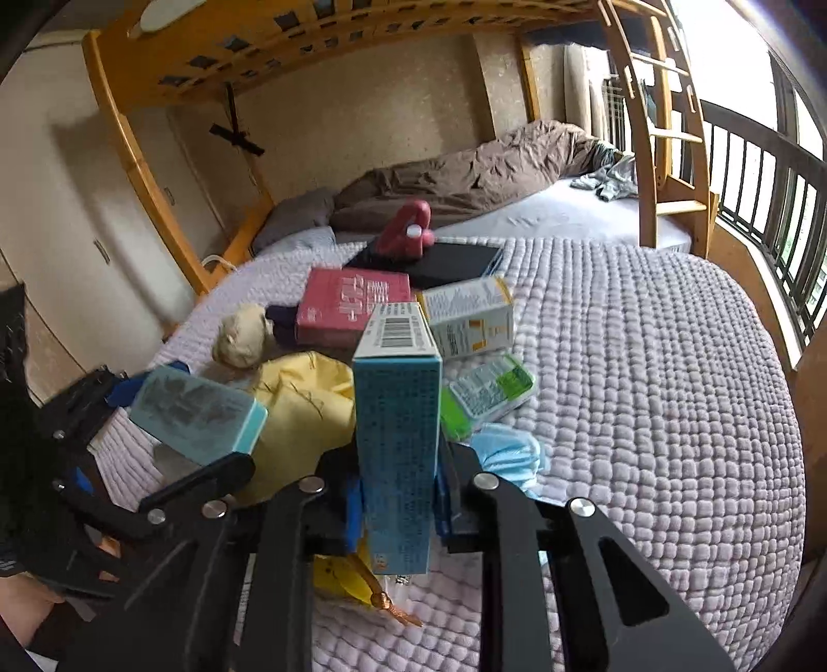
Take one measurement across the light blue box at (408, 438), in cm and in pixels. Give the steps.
Physical size ≈ 2.2 cm
Endpoints: (356, 438), (438, 438)
Size in pixels = 438 − 356 = 82 px
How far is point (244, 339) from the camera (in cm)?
24.9
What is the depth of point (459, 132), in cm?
189.3
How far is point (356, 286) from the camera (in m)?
0.243
